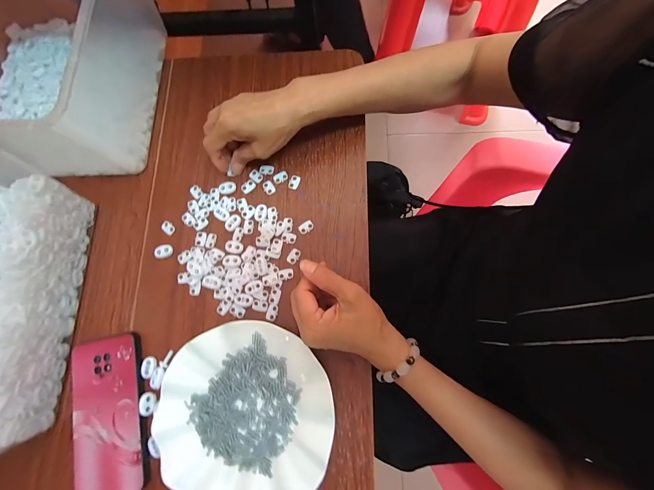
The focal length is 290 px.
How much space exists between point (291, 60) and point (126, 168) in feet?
0.892

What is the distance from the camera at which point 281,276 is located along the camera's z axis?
351 millimetres

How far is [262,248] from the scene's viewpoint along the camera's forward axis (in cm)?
36.1

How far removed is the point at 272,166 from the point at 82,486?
1.354 feet

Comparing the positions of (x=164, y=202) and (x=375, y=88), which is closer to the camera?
(x=375, y=88)

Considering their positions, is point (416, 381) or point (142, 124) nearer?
point (416, 381)

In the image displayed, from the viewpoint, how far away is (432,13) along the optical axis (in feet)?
3.357

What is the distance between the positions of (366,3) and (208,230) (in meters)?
1.223

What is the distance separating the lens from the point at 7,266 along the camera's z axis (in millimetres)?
291

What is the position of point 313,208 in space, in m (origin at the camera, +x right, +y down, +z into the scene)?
(-0.018, -0.048, 0.374)

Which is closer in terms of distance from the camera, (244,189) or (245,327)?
(245,327)

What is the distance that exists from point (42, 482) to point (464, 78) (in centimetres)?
65.1

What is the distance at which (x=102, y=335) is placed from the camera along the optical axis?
1.134 feet

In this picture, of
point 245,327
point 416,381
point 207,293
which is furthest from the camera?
point 207,293

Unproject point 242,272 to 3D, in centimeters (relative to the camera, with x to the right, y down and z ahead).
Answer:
(-10.3, 3.4, 35.1)

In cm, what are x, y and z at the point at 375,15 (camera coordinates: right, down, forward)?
(19.2, -92.5, 116.3)

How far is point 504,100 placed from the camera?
1.110ft

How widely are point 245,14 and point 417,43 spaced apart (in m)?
0.895

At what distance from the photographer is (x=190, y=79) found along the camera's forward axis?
42.1cm

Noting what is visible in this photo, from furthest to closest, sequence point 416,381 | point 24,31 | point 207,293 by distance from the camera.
1. point 24,31
2. point 207,293
3. point 416,381

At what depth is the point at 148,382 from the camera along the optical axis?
331mm

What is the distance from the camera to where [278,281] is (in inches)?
13.79

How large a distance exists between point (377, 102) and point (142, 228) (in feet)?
1.109
